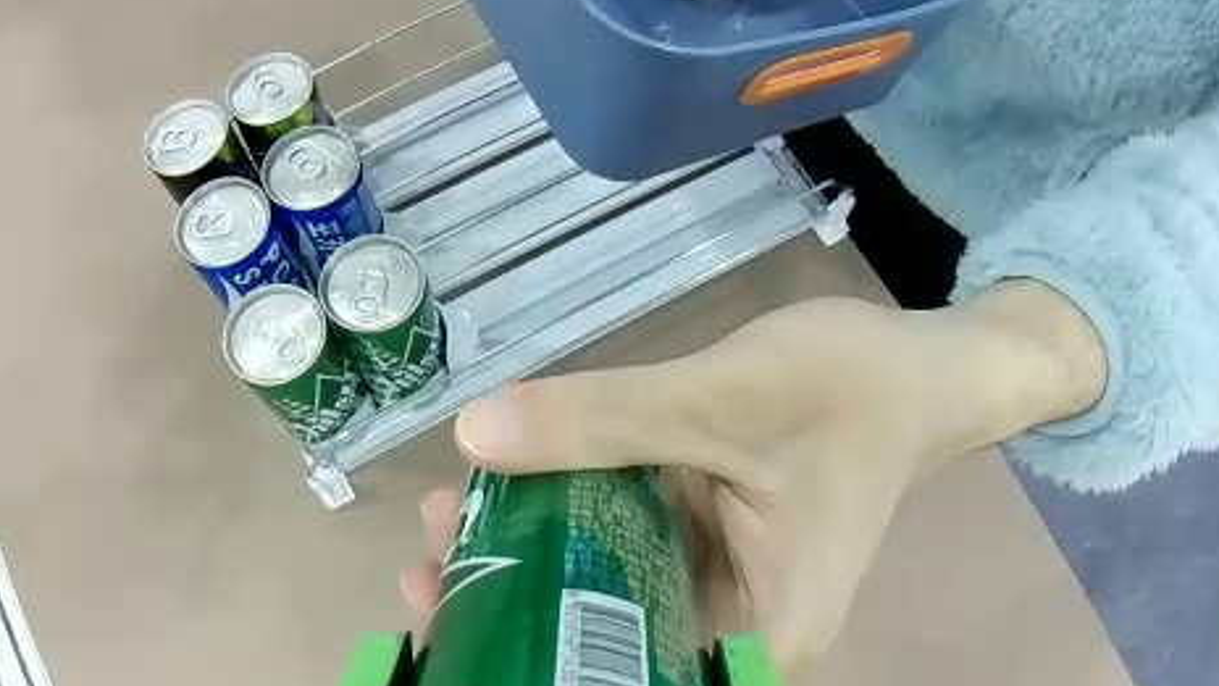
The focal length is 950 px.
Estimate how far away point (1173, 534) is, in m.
1.441
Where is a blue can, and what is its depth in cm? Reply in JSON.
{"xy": [232, 240], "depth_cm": 45.5}
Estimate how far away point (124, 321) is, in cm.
59.9
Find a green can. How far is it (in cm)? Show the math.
Pixel: (285, 353)
Edges: (257, 396), (326, 331)
Size in pixels = √((326 - 257)² + (396 - 331)²) = 95 px
Actual size ≈ 4.6 cm
Depth = focal length × actual size / size in pixels = 950 × 4.6 / 95 = 46.0 cm
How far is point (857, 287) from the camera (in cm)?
59.3
